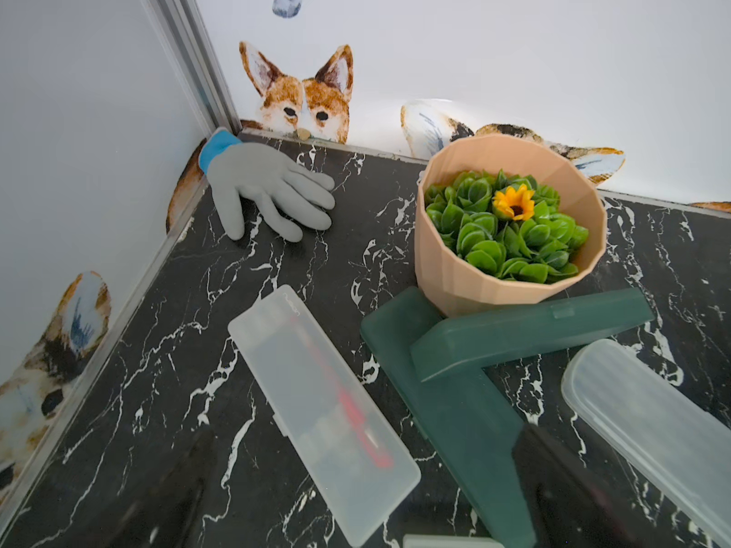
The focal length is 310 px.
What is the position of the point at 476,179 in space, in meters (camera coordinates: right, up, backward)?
(0.088, 0.070, -0.241)

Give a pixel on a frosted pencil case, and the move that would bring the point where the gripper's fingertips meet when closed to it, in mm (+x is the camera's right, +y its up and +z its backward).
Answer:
[320, 417], offset (-38, -60, -156)

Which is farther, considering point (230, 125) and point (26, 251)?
point (230, 125)

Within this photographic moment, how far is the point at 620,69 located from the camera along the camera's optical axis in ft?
1.00

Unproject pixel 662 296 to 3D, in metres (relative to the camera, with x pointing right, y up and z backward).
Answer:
(0.320, -0.023, -0.327)

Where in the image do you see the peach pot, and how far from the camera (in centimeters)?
(487, 285), 20.5 centimeters

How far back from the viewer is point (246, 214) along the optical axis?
0.37m

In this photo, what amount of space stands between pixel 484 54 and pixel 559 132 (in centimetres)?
13.4

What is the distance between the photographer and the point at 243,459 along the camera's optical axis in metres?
0.26

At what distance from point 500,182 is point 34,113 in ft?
1.21

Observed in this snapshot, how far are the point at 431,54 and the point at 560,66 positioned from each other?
0.13 metres

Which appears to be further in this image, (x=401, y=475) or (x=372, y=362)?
(x=372, y=362)

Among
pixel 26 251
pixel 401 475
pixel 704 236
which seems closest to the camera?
pixel 401 475

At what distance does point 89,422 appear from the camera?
0.878 feet

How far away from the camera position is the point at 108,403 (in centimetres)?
27.5

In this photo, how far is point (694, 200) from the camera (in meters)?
0.40

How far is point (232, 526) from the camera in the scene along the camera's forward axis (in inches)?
9.34

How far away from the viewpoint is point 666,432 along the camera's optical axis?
257 mm

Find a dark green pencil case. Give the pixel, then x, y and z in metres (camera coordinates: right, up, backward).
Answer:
(463, 417), at (0.079, -0.108, -0.248)

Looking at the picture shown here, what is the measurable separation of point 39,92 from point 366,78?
304mm
